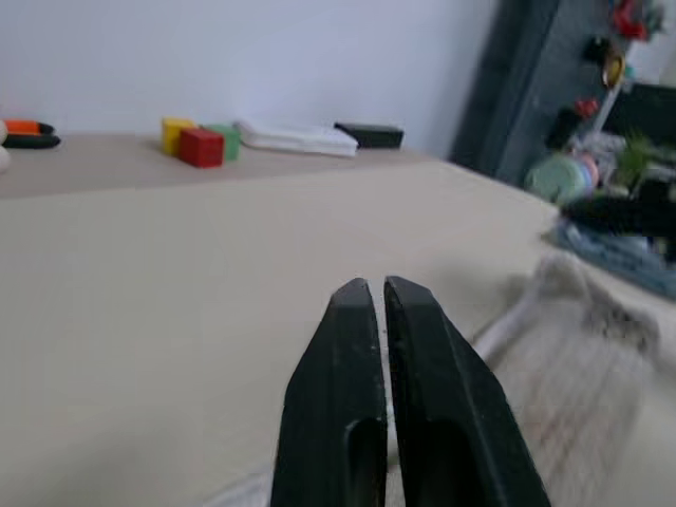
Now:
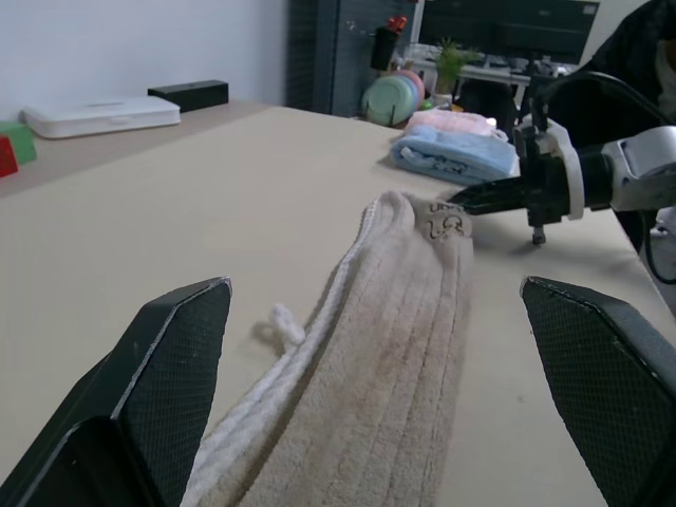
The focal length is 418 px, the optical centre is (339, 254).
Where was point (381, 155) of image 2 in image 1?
[542, 230]
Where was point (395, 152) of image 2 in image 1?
[559, 231]
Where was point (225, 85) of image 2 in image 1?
[401, 132]
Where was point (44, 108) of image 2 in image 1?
[253, 121]
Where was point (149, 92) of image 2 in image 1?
[335, 125]
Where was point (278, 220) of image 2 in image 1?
[431, 264]
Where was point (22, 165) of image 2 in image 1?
[226, 161]
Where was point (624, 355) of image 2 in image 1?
on the gripper
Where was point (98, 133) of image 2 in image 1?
[287, 150]
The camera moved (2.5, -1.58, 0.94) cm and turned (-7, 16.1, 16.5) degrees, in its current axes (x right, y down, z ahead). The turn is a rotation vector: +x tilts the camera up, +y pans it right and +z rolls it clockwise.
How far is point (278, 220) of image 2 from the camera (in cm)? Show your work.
Match in image 1: (431, 264)
Lens distortion: small
Without the rotation = (431, 264) rotated by (7, -16.1, -16.5) degrees = (305, 204)
Parallax in x = 305 - 278 = 27 px
Pixels from centre = 305 - 339 = -34 px
Depth = (focal length · move right - pixels from centre · move ahead) / parallax = (418 · 2.5 - (-34) · 0.94) / 27 = (1045 - (-31.96)) / 27 = 1076.96 / 27 = 39.9 cm
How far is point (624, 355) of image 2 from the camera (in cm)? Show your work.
Match in image 1: it moves with the camera, so can't triangulate
Estimated depth ≈ 6.6 cm
